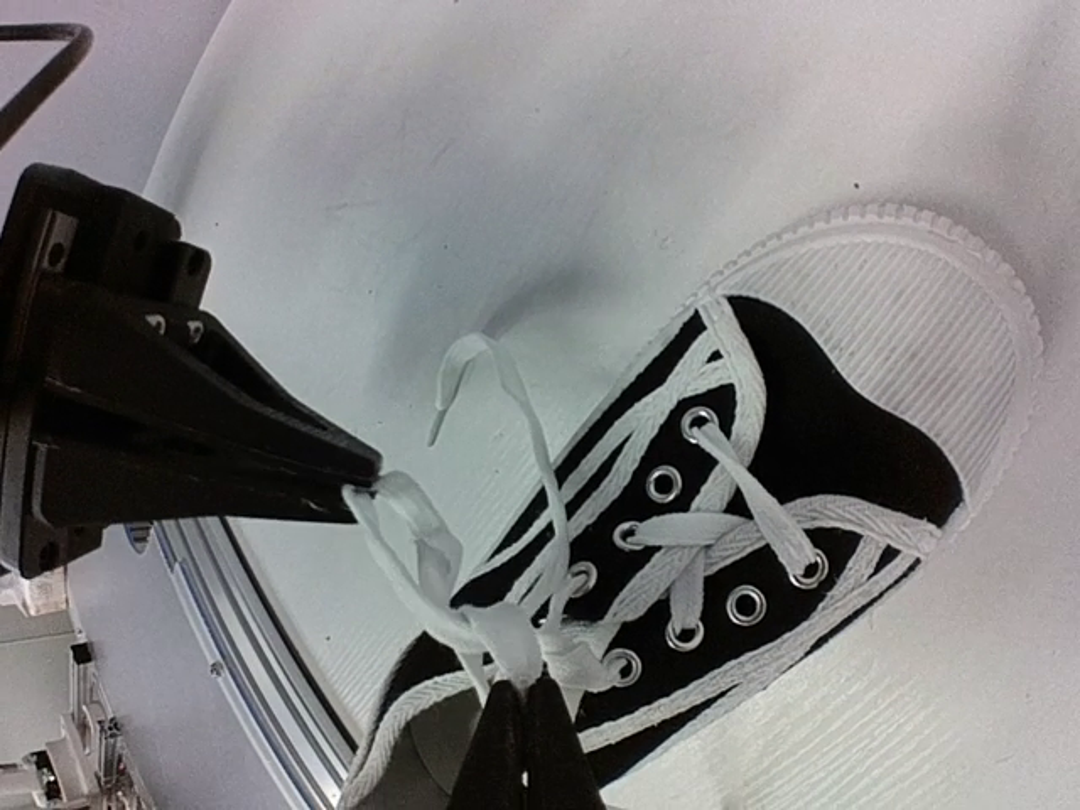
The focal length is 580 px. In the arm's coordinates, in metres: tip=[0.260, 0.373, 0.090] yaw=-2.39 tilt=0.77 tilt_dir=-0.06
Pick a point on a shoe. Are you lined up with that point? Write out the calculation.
Shoe: pixel (822, 417)
Going straight down, the gripper lands at: (595, 661)
Error right in the picture ≈ 0.041 m
Error up in the picture ≈ 0.050 m
Picture right, in the arm's axes = (cos(yaw), sin(yaw)) = (cos(-2.39), sin(-2.39)) = (-0.731, -0.683)
Picture up, in the arm's axes = (-sin(yaw), cos(yaw)) = (0.683, -0.731)
Move = error right × picture right + error up × picture up = 0.041 × (-0.731, -0.683) + 0.050 × (0.683, -0.731) = (0.004, -0.065) m
New position = tip + move = (0.260, 0.373) + (0.004, -0.065) = (0.264, 0.308) m
Length of the move = √(0.004² + (-0.065)²) = 0.065 m
Lined up (within 0.02 m)? 0.065 ≥ 0.02, so no
